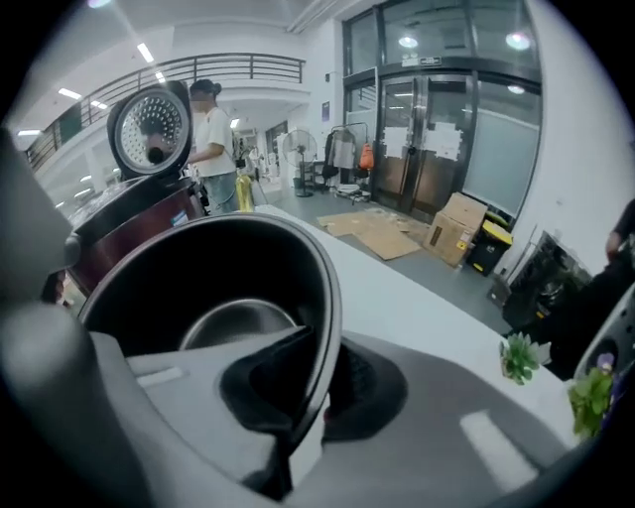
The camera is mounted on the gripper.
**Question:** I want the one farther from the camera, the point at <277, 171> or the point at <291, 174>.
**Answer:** The point at <277, 171>.

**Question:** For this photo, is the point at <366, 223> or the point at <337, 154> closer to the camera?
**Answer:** The point at <366, 223>.

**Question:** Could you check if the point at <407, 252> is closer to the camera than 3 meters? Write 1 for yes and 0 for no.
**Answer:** 1

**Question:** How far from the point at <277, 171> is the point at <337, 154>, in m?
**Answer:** 3.68 meters.

